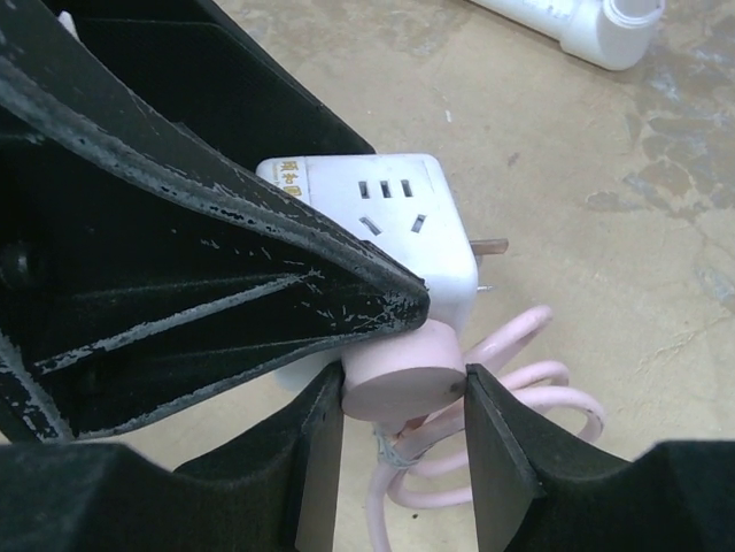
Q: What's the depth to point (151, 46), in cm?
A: Approx. 13 centimetres.
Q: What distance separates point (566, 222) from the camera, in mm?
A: Approx. 295 millimetres.
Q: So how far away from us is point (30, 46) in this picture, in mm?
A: Approx. 62 millimetres.
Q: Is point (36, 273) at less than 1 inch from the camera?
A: No.
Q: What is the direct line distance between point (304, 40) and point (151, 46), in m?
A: Approx. 0.26 metres.
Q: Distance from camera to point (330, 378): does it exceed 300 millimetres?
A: No.
